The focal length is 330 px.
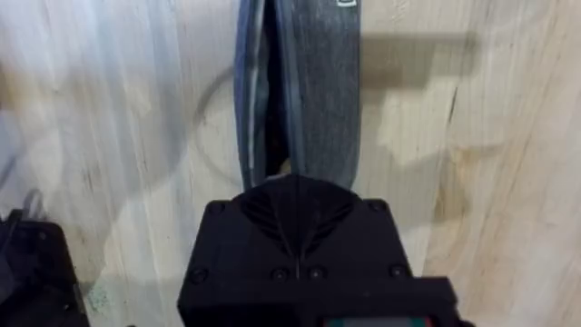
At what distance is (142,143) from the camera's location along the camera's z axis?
311mm

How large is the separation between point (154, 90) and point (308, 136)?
16.1 centimetres

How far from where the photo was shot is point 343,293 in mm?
98

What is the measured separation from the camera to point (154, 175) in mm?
322

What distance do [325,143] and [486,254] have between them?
0.705ft

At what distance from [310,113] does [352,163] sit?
7.2 cm

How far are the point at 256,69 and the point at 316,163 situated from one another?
7.0 centimetres

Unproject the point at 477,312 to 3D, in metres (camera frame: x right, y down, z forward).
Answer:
(0.189, 0.159, 0.342)

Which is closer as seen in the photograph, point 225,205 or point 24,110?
point 225,205

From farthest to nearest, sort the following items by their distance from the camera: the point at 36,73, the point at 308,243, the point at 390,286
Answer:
the point at 36,73 > the point at 308,243 > the point at 390,286

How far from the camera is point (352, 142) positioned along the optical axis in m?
0.249

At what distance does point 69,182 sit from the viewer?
334 mm

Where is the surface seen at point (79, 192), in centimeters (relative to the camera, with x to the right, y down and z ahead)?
(-21.9, 3.4, 33.7)

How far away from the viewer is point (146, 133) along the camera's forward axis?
1.006ft

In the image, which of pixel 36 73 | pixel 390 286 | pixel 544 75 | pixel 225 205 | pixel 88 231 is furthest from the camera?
pixel 88 231

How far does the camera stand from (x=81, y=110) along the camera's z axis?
0.304m

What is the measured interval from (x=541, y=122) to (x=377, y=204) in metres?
0.212

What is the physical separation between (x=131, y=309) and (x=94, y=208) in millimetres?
135

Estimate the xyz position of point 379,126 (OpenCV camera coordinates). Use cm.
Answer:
(7.2, -2.7, 28.2)

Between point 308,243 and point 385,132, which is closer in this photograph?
point 308,243

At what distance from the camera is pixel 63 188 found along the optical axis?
1.108ft

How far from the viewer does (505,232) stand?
30.6 cm

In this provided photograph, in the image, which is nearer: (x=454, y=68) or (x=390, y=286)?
(x=390, y=286)
